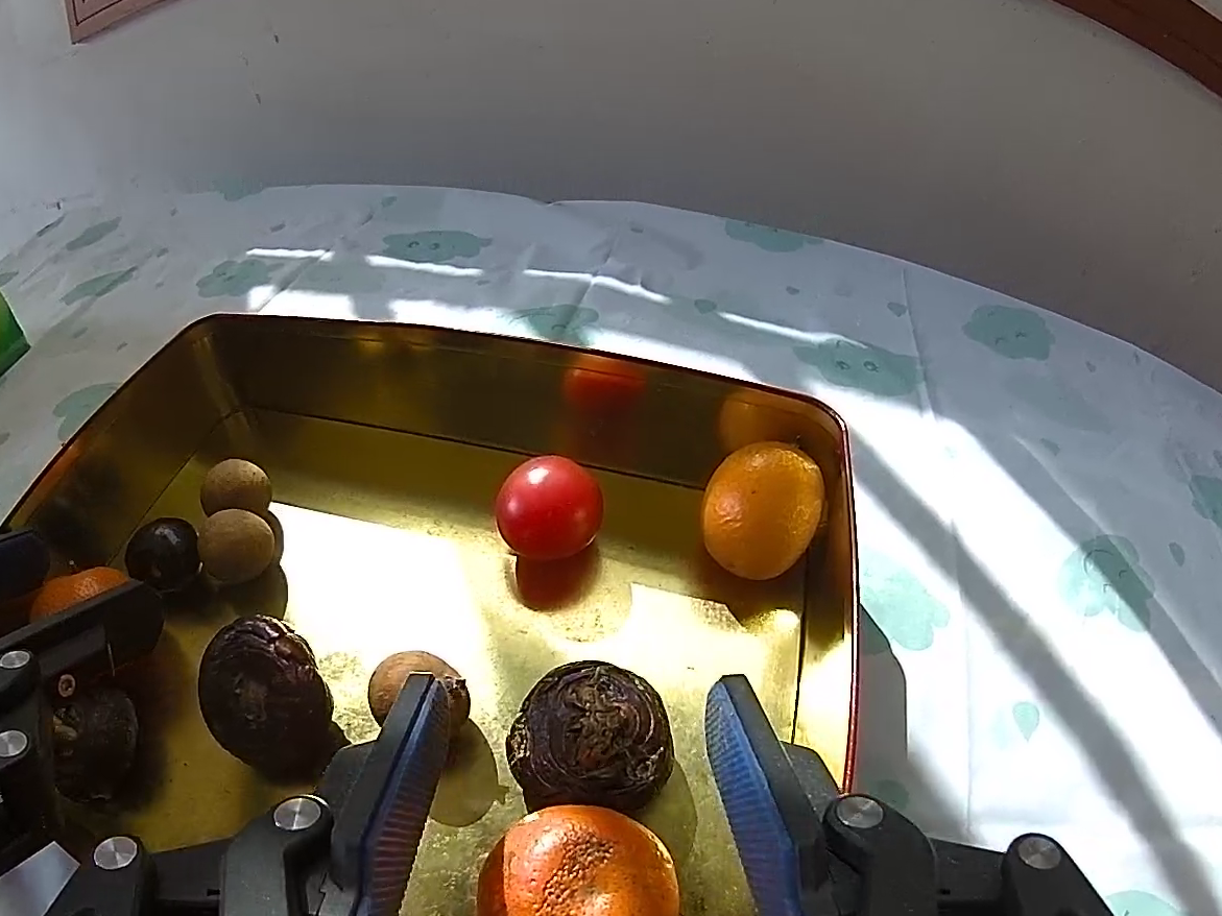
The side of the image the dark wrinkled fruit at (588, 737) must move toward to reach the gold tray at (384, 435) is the left.
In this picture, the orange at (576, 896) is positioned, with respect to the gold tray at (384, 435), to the right.
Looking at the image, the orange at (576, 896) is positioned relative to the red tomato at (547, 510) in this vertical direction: down.
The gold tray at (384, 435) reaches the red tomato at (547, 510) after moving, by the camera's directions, 0.064 m right, 0.030 m down and 0.052 m back.
